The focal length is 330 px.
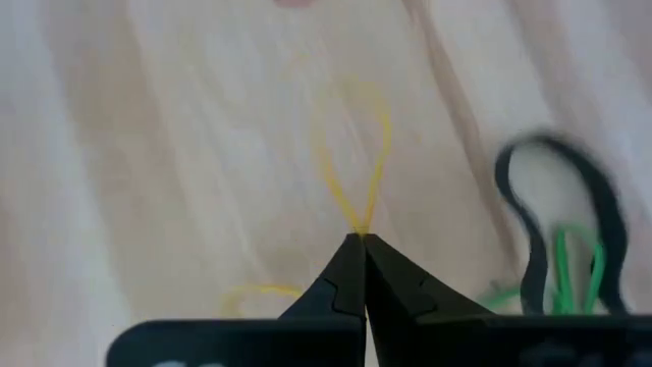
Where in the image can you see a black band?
(571, 213)

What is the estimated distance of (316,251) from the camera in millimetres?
162

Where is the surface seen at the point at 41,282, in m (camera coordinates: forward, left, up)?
(0.168, 0.148, -0.049)

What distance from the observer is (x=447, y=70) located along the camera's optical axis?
0.166 metres

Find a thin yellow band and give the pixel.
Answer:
(356,153)

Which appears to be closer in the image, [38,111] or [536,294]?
[536,294]

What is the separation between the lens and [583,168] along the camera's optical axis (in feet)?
0.518

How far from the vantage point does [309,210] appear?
16.4 centimetres

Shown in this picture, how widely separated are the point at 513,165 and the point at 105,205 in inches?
8.15

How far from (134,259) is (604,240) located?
22.9cm

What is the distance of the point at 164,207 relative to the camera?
16.8cm

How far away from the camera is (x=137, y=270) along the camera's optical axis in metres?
0.166

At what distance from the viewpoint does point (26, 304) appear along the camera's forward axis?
0.548 ft

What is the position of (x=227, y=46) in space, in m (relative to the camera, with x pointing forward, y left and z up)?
(0.173, 0.053, 0.074)

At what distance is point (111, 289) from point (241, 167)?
9.0cm

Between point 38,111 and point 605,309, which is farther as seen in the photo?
point 38,111

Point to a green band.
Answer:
(581, 267)

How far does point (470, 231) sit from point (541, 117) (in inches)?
2.63

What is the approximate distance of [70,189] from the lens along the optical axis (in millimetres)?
171
